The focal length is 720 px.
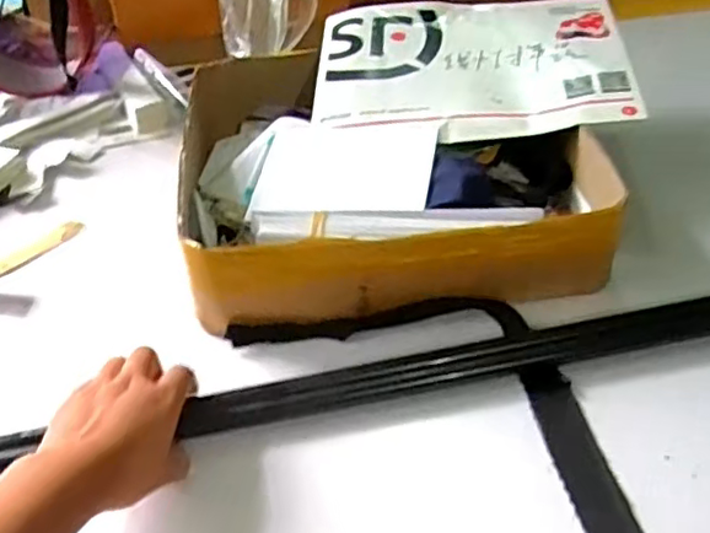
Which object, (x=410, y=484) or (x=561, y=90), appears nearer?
(x=410, y=484)

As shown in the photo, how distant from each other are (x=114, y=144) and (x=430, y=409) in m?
0.521

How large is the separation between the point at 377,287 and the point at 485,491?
17.6 centimetres

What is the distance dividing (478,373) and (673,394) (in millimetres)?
139

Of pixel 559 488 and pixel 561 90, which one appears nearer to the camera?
pixel 559 488

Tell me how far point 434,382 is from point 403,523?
4.65 inches

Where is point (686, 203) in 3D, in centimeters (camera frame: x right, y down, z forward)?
(32.7, -6.2, 71.0)

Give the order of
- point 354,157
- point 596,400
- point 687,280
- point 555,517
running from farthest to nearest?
point 354,157 > point 687,280 > point 596,400 > point 555,517

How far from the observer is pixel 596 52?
72.2cm

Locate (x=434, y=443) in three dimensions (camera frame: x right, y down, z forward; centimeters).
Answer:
(5.5, 12.4, 50.3)

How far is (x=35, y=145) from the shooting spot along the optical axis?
80.9 cm

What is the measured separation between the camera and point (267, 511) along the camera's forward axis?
46.0 centimetres

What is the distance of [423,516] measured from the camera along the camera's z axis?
463 millimetres

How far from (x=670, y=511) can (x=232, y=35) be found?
2.434 feet

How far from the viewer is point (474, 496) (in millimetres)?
472

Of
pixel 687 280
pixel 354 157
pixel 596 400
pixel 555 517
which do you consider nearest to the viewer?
pixel 555 517

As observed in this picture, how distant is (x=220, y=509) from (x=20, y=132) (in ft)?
1.852

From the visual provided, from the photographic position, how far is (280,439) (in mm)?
502

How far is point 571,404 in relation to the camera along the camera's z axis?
0.516 meters

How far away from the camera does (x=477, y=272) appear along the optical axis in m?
0.564

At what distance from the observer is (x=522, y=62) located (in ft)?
2.423

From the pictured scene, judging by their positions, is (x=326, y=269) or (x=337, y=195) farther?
(x=337, y=195)

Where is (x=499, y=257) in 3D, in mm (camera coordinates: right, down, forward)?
(111, -7, 554)
